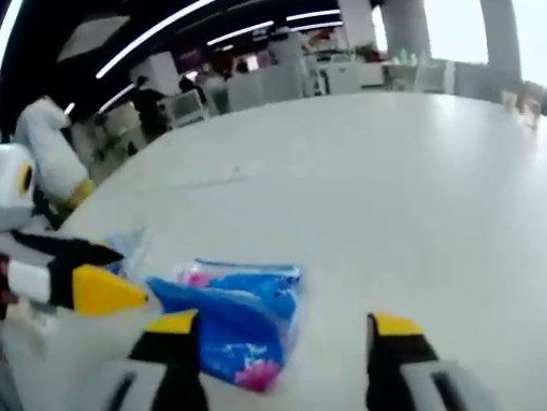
Query: Tell me the distance between the spot at pixel (161, 211) and the pack at (238, 322). Measure in cm. Tell me briefly.
Result: Around 28.6 cm.
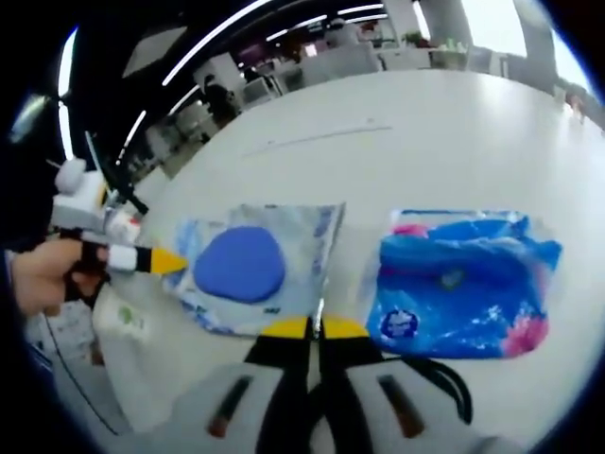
Query: Tell me the distance between the spot at pixel (181, 242) and the blue tissue pack at (463, 284). Measure in cm. Tell me briefly.
Result: Around 28.1 cm.
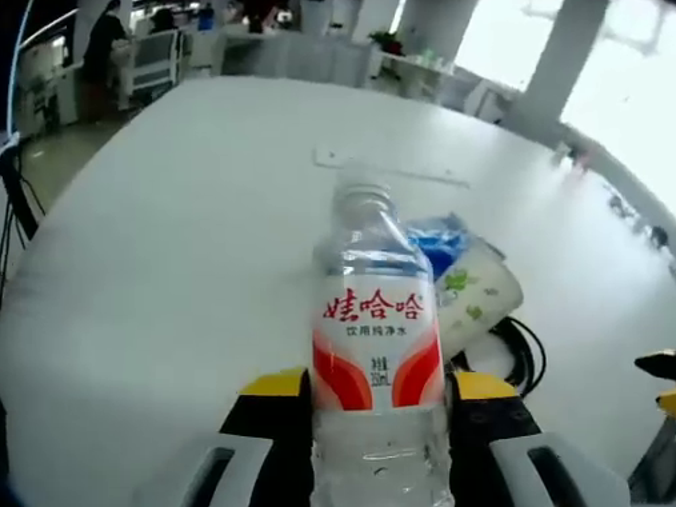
Query: Tell me the distance between the red-and-white label at (375, 364) and the spot at pixel (235, 122). Measure in cm. Tell me briefly.
Result: Around 57.0 cm.
